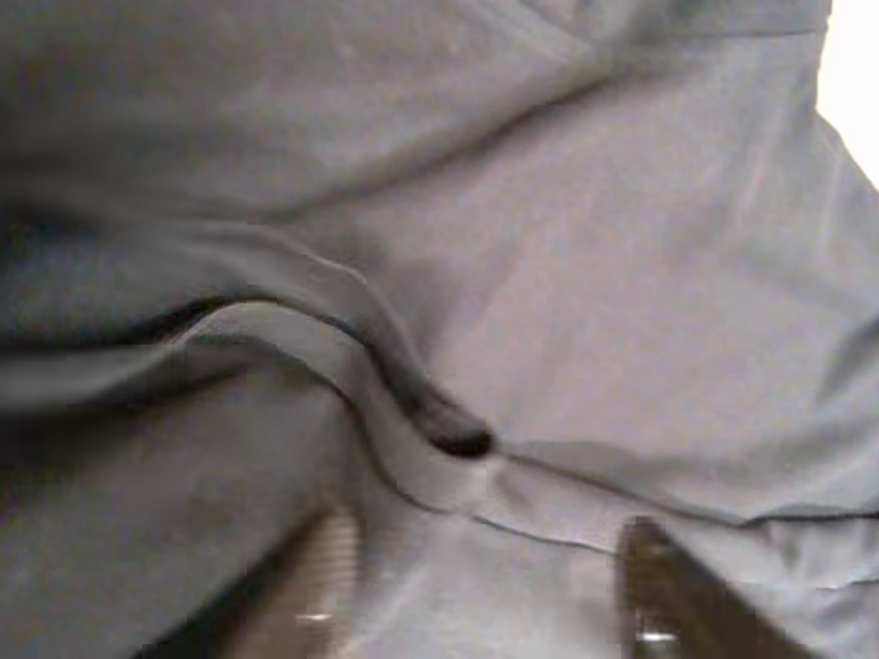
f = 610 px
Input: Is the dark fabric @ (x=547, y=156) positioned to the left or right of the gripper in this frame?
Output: right
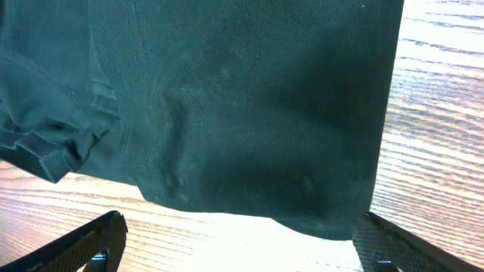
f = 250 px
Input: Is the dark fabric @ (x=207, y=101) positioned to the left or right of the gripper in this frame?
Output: left
